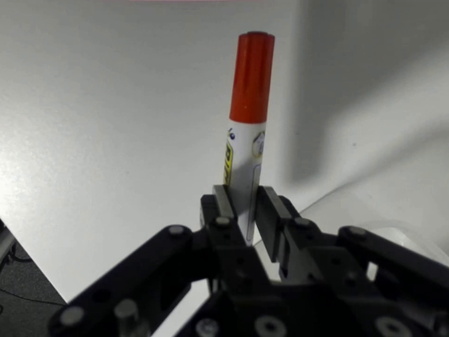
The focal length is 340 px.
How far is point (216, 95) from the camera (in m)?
0.205
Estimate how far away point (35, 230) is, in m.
0.260
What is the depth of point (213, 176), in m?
0.232
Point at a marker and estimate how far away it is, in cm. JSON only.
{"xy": [246, 128], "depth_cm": 15.0}
